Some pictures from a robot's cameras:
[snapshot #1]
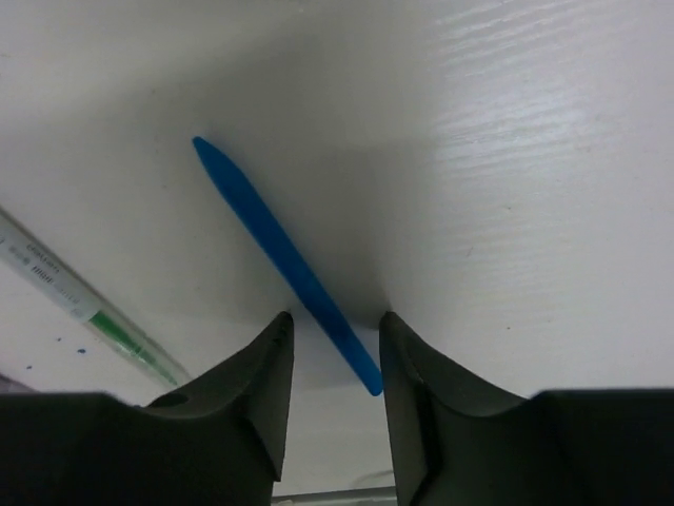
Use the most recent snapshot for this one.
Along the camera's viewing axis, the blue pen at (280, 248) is 13 cm out.
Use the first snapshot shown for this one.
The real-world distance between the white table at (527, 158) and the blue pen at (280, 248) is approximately 7 cm.
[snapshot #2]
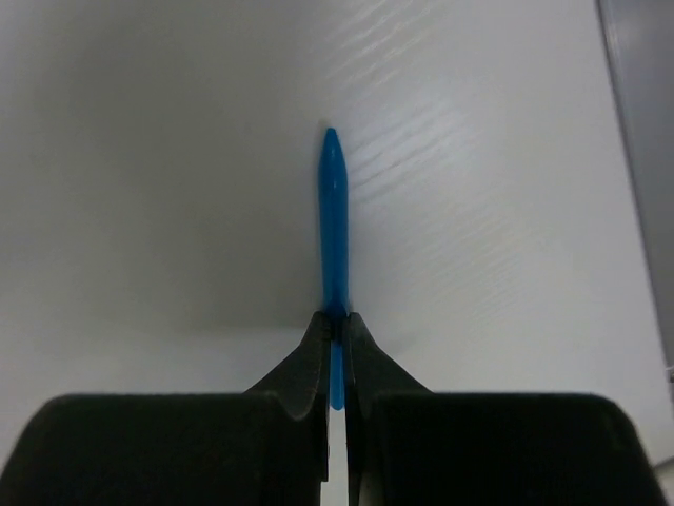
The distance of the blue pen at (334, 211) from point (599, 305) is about 13 cm.
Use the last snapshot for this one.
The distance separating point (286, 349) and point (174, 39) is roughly 11 cm.
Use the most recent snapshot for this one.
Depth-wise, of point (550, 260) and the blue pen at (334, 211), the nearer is the blue pen at (334, 211).
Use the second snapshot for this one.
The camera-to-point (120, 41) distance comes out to 9 cm.
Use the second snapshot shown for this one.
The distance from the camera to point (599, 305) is 17 cm.
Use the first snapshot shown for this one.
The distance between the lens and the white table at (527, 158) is 11 cm.
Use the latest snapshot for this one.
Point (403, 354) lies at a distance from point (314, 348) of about 7 cm.
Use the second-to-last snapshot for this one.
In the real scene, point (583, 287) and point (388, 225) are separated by 7 cm, point to point.
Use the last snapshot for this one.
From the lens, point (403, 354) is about 17 cm away.
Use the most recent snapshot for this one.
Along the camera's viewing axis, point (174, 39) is 9 cm out.
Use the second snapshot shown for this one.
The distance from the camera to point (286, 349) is 16 cm.
